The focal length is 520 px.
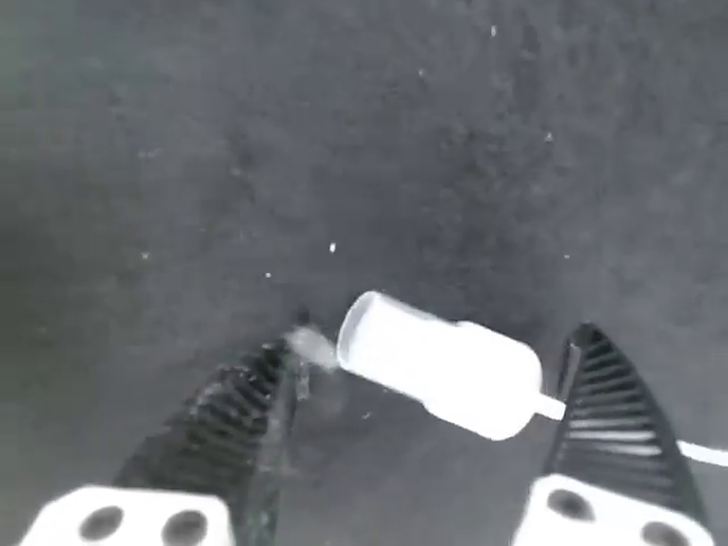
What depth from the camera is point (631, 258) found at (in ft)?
0.435

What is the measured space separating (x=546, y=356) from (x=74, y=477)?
132 mm

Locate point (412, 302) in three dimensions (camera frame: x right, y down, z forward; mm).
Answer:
(14, 8, 127)

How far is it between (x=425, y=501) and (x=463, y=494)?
0.013 meters

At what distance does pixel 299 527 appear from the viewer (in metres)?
0.170

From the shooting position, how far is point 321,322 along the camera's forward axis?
0.126 metres

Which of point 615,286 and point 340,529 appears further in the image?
point 340,529

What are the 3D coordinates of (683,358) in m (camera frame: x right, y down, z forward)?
(0.098, 0.028, 0.156)

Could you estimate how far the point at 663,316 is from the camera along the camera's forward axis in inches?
5.69

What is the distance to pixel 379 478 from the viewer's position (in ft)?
0.533

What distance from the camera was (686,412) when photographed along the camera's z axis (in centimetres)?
17.4

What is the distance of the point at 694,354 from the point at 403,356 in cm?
9.2

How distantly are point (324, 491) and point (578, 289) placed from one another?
0.097 meters

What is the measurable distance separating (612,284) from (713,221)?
0.091 feet

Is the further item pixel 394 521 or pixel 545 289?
pixel 394 521

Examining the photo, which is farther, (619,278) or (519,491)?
(519,491)

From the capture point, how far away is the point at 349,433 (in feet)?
0.491

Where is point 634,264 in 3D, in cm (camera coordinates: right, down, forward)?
(7.1, -0.1, 13.3)

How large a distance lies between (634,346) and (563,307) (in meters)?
0.031

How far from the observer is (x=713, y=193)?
0.405ft

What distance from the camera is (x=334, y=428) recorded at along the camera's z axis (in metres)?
0.147
